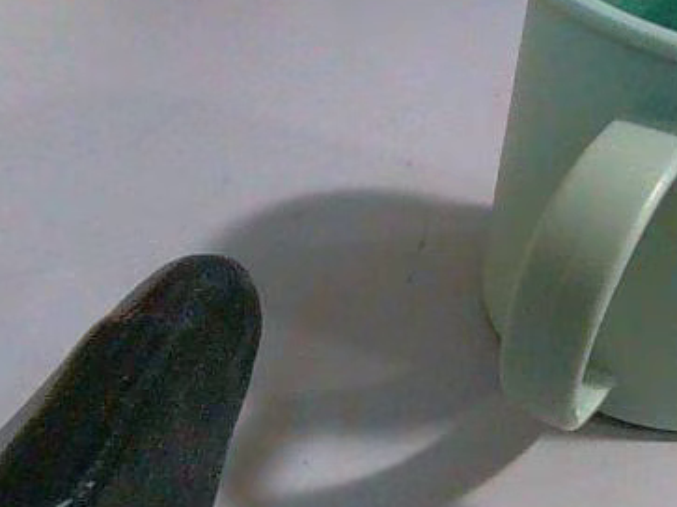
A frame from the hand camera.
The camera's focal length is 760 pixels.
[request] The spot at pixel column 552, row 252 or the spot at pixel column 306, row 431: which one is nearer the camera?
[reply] The spot at pixel column 552, row 252.
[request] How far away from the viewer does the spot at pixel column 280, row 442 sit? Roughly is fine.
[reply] 15 cm.
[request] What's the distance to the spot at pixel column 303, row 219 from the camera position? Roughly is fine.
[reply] 20 cm.
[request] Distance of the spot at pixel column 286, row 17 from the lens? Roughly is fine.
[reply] 32 cm.
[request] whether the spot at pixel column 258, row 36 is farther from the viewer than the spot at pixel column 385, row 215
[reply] Yes.
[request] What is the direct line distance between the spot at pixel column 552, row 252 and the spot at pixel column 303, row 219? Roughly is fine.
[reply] 11 cm.
